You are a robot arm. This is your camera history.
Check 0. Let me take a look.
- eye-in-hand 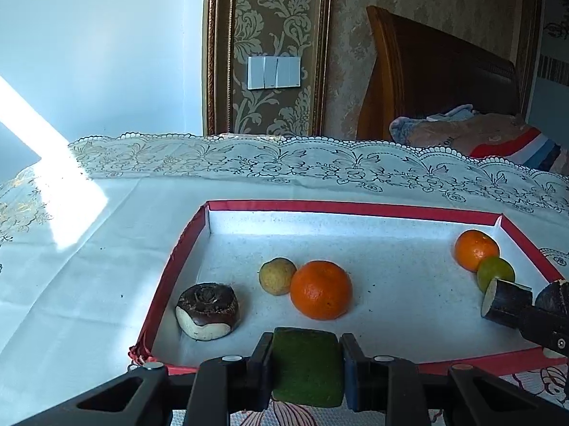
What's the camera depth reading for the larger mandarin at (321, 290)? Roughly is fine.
238 millimeters
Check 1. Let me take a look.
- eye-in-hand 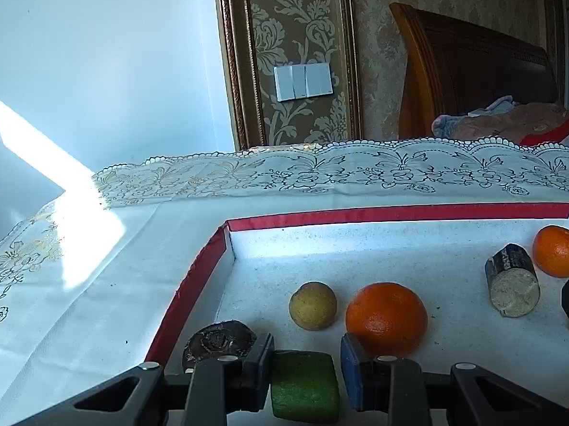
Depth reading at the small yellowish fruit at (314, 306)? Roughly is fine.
200 millimeters
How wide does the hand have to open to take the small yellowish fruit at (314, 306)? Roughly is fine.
28 millimeters
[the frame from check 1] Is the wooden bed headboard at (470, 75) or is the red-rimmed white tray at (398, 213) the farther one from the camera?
the wooden bed headboard
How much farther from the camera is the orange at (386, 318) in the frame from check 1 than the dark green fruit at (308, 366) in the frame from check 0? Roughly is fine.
43 millimeters
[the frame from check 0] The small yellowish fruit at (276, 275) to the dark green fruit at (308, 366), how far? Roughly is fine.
134 millimeters
